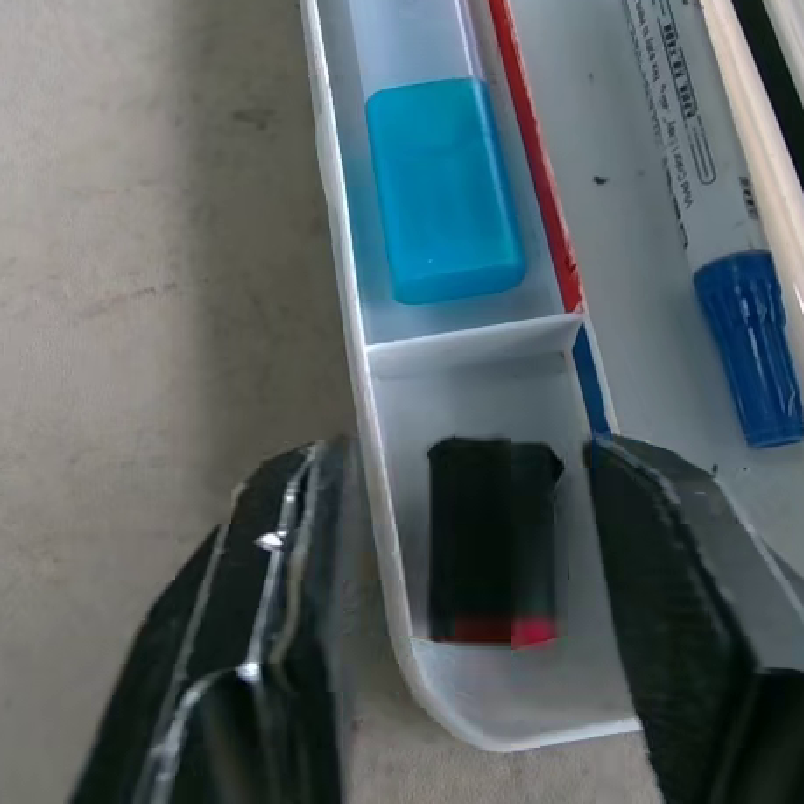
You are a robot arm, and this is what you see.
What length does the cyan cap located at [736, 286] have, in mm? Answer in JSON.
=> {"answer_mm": 31}
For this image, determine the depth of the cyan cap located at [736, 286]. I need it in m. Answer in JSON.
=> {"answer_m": 0.111}
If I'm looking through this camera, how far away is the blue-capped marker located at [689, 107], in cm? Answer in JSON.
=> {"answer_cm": 12.5}
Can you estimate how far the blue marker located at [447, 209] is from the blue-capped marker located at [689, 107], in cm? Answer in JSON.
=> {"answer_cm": 5.1}
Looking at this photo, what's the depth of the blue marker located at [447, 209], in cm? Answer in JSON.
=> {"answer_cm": 11.7}
